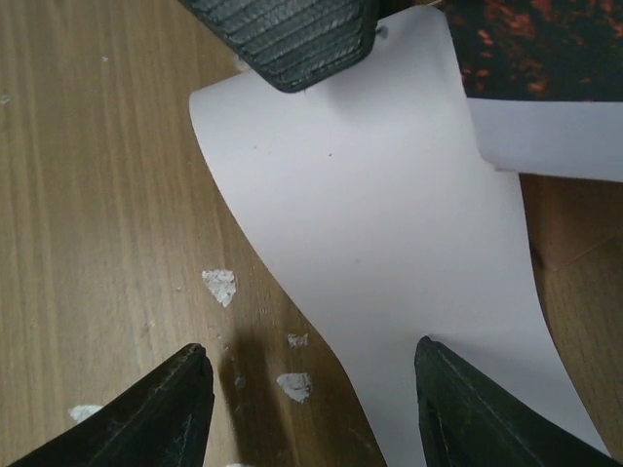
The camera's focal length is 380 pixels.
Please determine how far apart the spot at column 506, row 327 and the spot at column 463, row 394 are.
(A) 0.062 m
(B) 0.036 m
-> B
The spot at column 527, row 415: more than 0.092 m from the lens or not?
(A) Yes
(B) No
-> B
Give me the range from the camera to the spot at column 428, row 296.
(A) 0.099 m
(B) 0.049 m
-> A
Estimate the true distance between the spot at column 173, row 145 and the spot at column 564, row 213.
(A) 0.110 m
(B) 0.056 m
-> A
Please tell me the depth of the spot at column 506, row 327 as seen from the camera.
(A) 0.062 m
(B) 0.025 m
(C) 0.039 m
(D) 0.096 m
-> D
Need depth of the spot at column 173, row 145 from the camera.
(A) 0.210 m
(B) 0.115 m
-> B
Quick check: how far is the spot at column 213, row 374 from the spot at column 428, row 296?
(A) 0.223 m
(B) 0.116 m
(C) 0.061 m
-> C
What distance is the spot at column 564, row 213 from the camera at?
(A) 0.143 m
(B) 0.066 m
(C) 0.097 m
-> C
